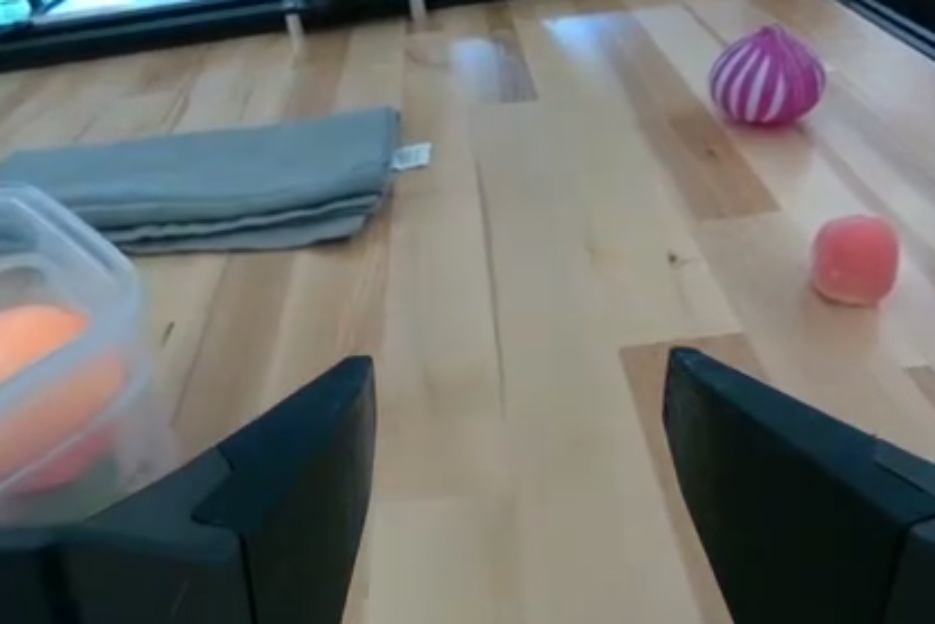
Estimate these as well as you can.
Q1. Based on the image, should the gripper go right or left to line up with the folded grey cloth at (209, 184)?
A1. left

Q2. If the folded grey cloth at (209, 184) were picked up and set down at the spiky purple ball, which way would it have moved across the image: left or right?
A2. right

Q3. Judging by the image, which way, down or up, should the folded grey cloth at (209, 184) go to reach the spiky purple ball?
A3. up

